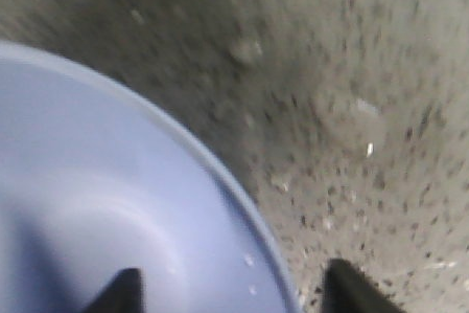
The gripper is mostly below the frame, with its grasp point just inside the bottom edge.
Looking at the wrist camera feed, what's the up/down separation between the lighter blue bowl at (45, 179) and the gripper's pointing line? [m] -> 0.006 up
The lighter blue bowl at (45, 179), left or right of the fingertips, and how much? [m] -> 0.063 left
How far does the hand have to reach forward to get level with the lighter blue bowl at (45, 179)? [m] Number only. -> 0.059
